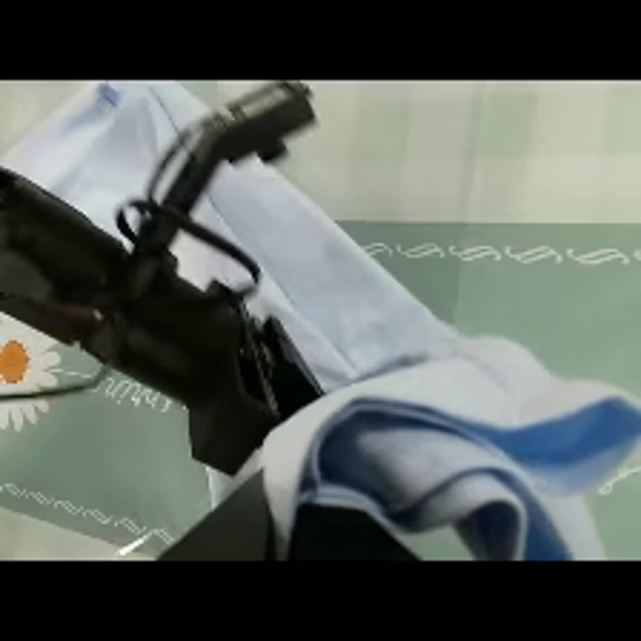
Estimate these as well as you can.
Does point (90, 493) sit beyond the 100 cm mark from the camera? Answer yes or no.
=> No.
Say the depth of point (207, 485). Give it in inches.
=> 19.6 in.
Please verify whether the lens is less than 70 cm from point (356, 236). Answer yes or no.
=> Yes.
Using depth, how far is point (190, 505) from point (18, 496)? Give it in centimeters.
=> 19.3 cm.
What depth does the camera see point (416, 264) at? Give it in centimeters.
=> 42.9 cm.
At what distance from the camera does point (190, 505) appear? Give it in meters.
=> 0.506 m.
